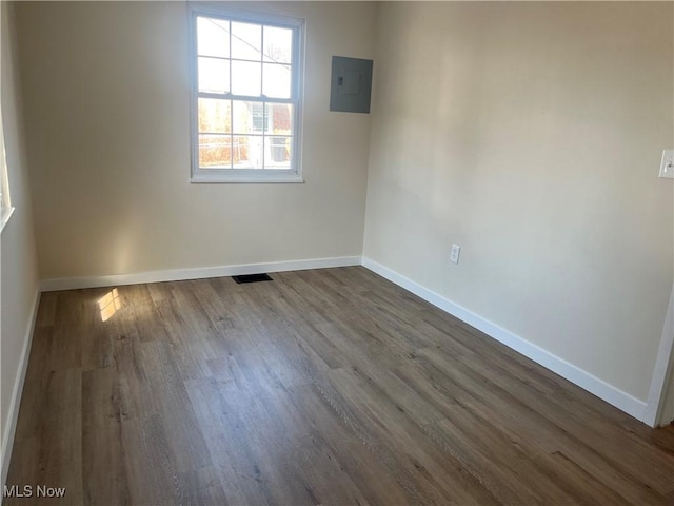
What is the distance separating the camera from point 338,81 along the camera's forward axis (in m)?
3.99

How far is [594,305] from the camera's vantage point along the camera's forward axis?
2395 mm

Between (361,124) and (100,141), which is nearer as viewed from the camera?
(100,141)

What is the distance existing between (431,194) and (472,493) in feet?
7.40

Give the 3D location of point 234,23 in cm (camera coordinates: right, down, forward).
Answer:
(-78, -174, 362)

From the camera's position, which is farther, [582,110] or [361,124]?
[361,124]

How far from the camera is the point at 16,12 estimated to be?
2.95 meters

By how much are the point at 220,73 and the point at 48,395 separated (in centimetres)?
255

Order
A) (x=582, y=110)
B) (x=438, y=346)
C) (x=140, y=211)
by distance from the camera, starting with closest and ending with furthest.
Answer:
(x=582, y=110)
(x=438, y=346)
(x=140, y=211)

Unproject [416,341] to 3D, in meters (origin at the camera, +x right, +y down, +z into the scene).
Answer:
(0.49, 0.54, 2.93)

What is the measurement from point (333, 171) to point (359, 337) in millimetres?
1766

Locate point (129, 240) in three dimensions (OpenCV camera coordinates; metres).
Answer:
(-1.56, -0.09, 3.59)

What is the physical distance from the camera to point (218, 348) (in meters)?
2.68

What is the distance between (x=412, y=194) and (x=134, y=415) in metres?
2.53

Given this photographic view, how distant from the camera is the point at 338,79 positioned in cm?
398

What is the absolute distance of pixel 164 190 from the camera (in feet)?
11.9

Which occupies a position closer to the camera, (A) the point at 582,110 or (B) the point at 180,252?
(A) the point at 582,110

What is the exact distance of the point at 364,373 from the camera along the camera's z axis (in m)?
2.50

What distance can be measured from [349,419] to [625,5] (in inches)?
87.7

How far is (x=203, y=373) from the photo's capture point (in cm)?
240

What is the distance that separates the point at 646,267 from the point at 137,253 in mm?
3273

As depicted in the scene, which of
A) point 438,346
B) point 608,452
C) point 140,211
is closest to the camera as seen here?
point 608,452

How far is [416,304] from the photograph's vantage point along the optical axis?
3570 millimetres
